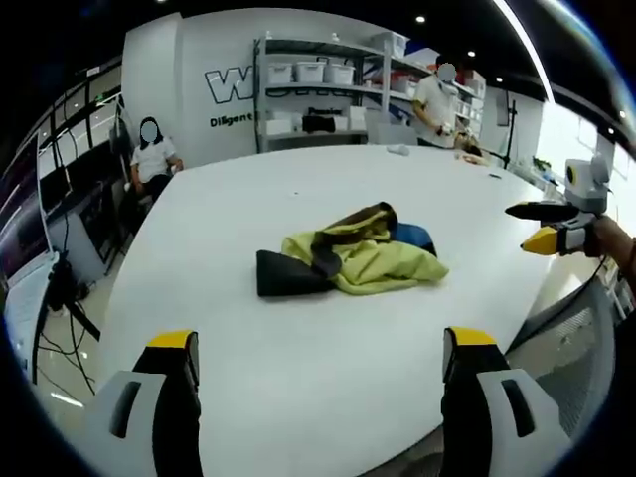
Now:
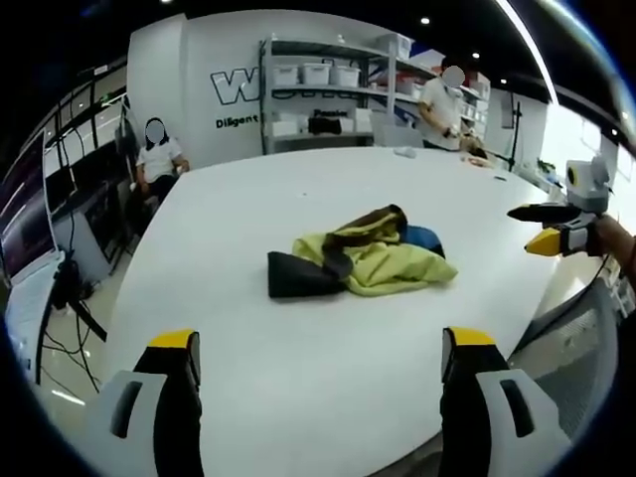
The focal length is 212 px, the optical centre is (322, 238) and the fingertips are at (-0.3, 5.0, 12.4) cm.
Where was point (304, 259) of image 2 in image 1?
[293, 258]
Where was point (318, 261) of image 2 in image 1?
[307, 260]
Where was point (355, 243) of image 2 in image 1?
[344, 242]
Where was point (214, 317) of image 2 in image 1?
[207, 316]
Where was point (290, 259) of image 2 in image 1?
[279, 258]
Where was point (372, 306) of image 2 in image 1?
[362, 305]
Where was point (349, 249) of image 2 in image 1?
[338, 248]
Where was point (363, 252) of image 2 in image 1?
[352, 251]
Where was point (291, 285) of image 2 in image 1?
[280, 284]
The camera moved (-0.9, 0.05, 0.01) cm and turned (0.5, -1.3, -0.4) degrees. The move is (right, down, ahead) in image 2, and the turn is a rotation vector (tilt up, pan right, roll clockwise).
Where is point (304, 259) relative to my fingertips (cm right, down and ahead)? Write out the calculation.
Match in image 1: (293, 258)
Lens distortion: small
Without the rotation = (293, 258) rotated by (-0.5, 1.3, 0.4) degrees = (298, 260)
Shift in x = 298 − 304 = -6 px, too small to triangulate
Estimated depth ≈ 31.0 cm
Right of the camera = (x − centre x) × depth ÷ focal length = (304 − 322) × 31.0 ÷ 212 = -2.6 cm
Down from the camera = (y − centre y) × depth ÷ focal length = (259 − 238) × 31.0 ÷ 212 = 3.1 cm
From the fingertips = (right, down, depth) − fingertips = (-2.6, 3.1, 31.0) − (-0.3, 5.0, 12.4) = (-2.3, -1.9, 18.6) cm
Between the fingers? no
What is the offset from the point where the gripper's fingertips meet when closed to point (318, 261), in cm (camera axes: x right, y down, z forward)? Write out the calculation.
Match in image 1: (307, 260)
Lens distortion: small
Without the rotation = (307, 260) rotated by (-0.5, 1.3, 0.4) degrees = (312, 262)
Shift in x = 312 − 318 = -6 px, too small to triangulate
Estimated depth ≈ 33.1 cm
Right of the camera = (x − centre x) × depth ÷ focal length = (318 − 322) × 33.1 ÷ 212 = -0.6 cm
Down from the camera = (y − centre y) × depth ÷ focal length = (261 − 238) × 33.1 ÷ 212 = 3.6 cm
From the fingertips = (right, down, depth) − fingertips = (-0.6, 3.6, 33.1) − (-0.3, 5.0, 12.4) = (-0.3, -1.4, 20.7) cm
Between the fingers? no
